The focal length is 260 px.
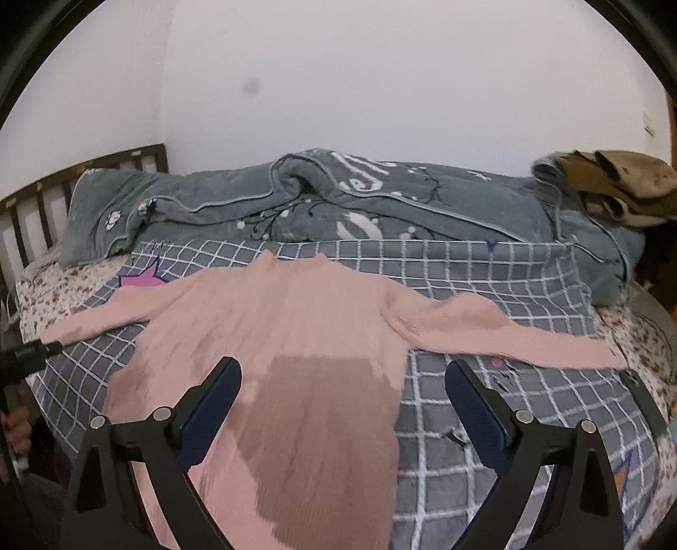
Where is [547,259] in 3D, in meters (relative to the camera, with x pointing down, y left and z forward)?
(-0.059, -0.403, 0.398)

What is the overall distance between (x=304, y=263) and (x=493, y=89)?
0.84 meters

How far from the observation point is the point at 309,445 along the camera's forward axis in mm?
191

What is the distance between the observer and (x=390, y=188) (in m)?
0.56

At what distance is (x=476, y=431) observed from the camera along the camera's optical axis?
0.07 m

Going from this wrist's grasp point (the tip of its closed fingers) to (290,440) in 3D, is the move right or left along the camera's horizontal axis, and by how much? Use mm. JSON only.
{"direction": "left", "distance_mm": 46}

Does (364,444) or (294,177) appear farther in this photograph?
(294,177)

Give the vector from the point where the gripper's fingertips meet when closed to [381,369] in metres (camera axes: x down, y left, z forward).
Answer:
(0.051, -0.040, 0.142)

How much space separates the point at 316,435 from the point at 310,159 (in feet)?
1.72

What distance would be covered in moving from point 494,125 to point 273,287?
838mm

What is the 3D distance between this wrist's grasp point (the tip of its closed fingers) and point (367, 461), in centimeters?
11.4

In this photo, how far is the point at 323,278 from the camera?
43.9 cm

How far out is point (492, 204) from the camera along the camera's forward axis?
48.2cm

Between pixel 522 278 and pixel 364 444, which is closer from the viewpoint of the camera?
pixel 364 444

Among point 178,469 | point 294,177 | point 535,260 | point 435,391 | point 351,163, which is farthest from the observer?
point 351,163

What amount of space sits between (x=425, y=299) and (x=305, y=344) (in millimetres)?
197

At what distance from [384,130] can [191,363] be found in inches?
33.06

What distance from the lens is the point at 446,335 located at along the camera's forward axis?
1.005ft

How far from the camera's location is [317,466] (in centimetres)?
17.6

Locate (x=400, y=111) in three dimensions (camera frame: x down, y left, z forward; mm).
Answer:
(-578, -187, 696)

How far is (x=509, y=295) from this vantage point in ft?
1.35

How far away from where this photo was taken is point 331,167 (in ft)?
1.85

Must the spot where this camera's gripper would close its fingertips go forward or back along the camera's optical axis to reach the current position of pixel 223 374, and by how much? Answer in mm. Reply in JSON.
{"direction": "back", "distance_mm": 38}

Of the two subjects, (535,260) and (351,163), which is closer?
(535,260)

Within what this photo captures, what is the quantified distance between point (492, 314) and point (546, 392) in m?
0.13

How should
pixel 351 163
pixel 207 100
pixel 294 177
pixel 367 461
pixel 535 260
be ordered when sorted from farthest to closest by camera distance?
pixel 207 100, pixel 351 163, pixel 294 177, pixel 535 260, pixel 367 461

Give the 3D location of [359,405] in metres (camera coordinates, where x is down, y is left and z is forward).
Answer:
(0.109, -0.015, 0.226)
